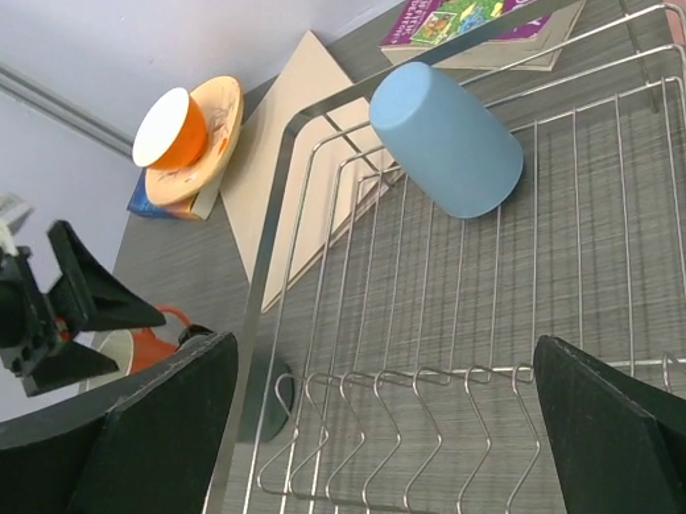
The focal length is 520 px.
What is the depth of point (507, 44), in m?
0.43
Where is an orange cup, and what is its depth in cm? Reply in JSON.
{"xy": [172, 137], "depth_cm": 64.0}
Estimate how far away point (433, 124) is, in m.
0.32
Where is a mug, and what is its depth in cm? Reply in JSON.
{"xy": [133, 348], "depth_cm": 48.8}
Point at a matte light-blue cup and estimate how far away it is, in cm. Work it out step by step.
Location: (457, 150)
Edges: (384, 79), (505, 199)
Span in the image = √((505 - 384)² + (199 - 79)²) = 170 px
Physical span ≈ 11.9 cm
Depth = focal length × physical span / span in the image = 520 × 11.9 / 170 = 36.4 cm
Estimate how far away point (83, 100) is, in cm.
82.1
